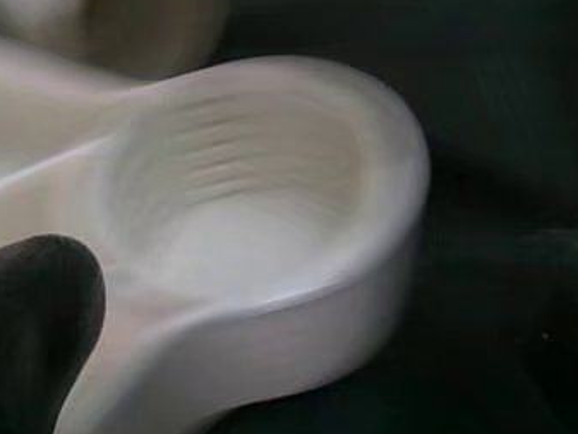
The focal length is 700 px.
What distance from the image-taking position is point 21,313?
0.249ft

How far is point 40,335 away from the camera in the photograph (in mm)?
79

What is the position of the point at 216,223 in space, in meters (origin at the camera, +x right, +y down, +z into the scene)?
(-0.014, 0.001, 0.136)

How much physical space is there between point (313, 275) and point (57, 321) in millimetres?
44

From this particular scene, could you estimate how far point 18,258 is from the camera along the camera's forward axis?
0.09 metres

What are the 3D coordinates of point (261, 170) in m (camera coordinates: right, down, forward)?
(-0.006, -0.009, 0.141)

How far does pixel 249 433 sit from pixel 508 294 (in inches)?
1.84

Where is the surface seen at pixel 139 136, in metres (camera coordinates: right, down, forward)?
(-0.030, -0.016, 0.139)

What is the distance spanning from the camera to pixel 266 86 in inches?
5.56

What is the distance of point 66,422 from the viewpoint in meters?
0.09

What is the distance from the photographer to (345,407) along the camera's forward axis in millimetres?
115

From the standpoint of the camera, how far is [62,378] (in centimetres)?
8.5

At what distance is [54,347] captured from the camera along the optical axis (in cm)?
8.2

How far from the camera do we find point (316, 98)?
138 mm
